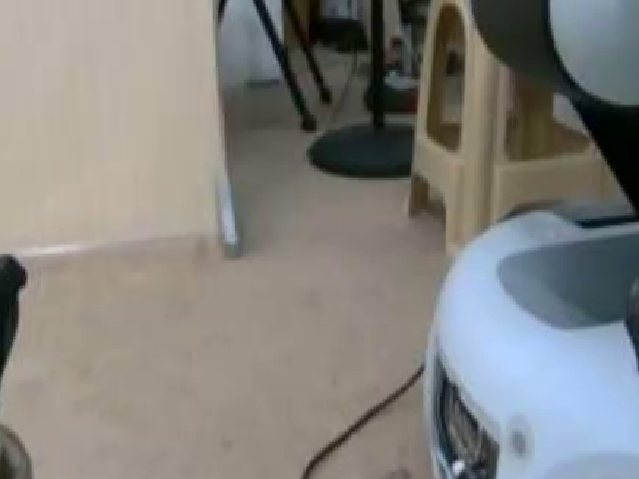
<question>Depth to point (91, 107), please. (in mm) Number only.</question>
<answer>1489</answer>
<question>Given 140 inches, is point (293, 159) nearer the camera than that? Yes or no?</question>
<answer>Yes.</answer>
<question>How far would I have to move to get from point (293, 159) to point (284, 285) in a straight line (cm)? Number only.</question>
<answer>76.6</answer>
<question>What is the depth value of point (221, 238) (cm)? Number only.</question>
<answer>153.9</answer>
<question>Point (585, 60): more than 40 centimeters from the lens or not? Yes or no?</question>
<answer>Yes.</answer>
